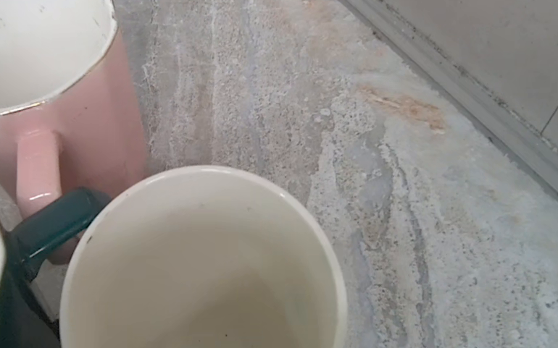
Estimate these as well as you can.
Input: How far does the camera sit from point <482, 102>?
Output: 394 mm
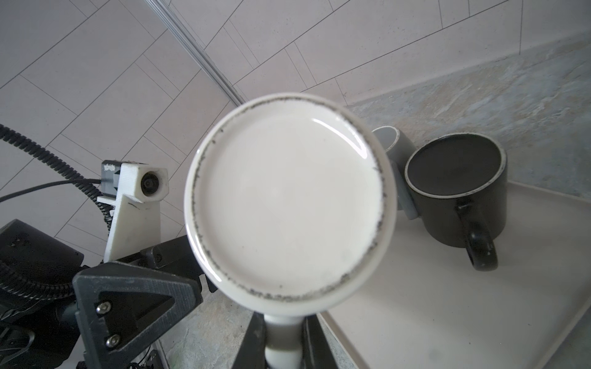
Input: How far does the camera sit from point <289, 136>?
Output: 69 mm
